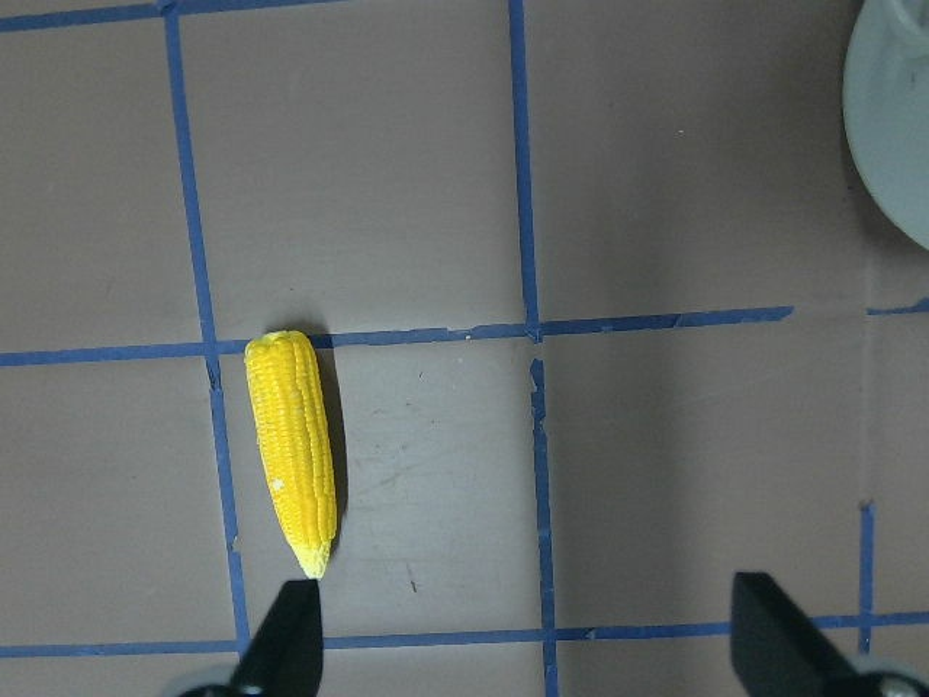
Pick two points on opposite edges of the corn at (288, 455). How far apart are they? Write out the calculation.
Actual size ≈ 4.7 cm
Edges: (263, 460), (330, 449)
Size in the image = √((330 - 263)² + (460 - 449)²) = 68 px
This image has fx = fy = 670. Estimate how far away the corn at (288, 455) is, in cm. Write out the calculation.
Depth = focal length · actual size / size in the image = 670 · 4.7 / 68 = 46.3 cm
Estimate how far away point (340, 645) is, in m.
0.542
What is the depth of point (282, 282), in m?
0.500
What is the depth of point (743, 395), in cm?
49.6
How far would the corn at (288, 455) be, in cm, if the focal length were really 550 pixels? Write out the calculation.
Depth = focal length · actual size / size in the image = 550 · 4.7 / 68 = 38.0 cm
